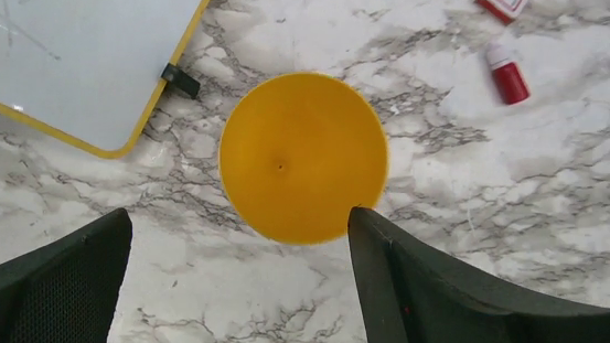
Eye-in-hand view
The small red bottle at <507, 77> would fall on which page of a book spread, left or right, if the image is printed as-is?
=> right
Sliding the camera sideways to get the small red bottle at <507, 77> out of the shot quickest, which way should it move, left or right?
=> left
